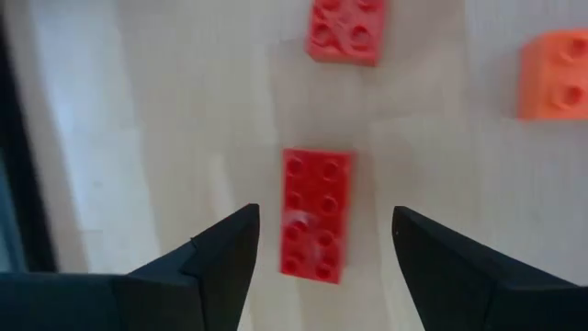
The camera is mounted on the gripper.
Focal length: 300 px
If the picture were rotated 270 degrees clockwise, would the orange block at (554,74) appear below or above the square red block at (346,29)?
above
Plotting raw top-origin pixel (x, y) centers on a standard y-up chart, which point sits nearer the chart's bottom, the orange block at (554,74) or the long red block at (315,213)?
the orange block
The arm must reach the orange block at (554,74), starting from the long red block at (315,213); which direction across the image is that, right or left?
right
